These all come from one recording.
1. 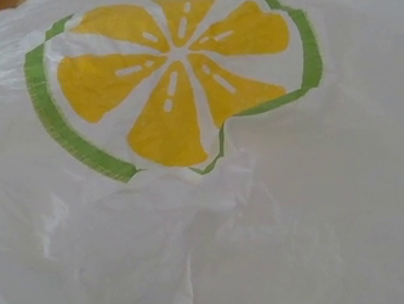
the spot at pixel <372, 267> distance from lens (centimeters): 22.6
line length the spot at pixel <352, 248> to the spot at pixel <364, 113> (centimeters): 6.2
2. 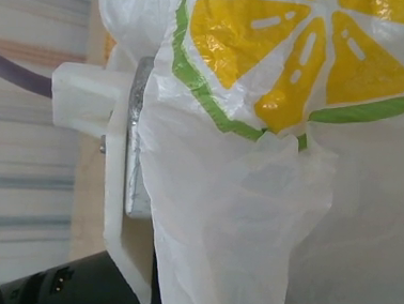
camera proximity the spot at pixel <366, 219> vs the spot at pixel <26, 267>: spot at pixel <366, 219>
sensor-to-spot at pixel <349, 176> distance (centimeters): 27.7
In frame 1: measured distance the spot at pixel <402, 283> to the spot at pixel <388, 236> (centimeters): 2.2
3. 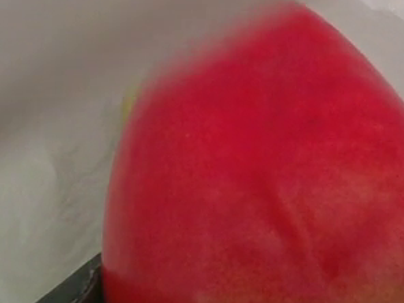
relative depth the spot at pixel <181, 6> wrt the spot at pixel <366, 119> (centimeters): 11.5
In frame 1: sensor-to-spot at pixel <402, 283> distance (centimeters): 22.4
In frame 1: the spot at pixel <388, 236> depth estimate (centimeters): 22.9
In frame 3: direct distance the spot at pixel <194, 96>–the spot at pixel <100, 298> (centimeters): 3.5
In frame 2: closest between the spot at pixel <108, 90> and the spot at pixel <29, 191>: spot at pixel <108, 90>
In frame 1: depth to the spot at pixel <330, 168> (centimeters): 22.6
